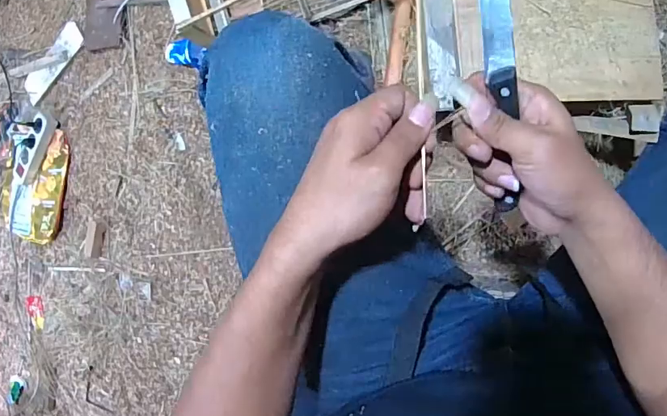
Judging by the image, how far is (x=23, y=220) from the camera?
42.43 inches

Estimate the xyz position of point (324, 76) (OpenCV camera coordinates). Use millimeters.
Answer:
(-7, -102, 377)

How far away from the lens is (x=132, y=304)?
1.000m

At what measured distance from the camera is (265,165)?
375 mm

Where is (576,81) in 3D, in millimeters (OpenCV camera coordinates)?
(305, -161, 563)

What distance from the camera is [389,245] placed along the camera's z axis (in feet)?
1.411

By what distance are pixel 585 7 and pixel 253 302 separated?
54.8 centimetres

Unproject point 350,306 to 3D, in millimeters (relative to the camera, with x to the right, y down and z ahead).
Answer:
(14, 82, 413)

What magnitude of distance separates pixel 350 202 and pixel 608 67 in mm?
464

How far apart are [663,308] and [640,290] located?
24 mm

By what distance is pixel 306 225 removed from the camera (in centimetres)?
30.8

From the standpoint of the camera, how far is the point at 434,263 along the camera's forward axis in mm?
452

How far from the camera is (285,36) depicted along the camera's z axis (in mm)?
370

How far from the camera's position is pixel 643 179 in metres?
0.499

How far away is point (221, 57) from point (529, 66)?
385mm

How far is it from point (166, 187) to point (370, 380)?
680 millimetres

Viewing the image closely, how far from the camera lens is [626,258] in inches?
11.86
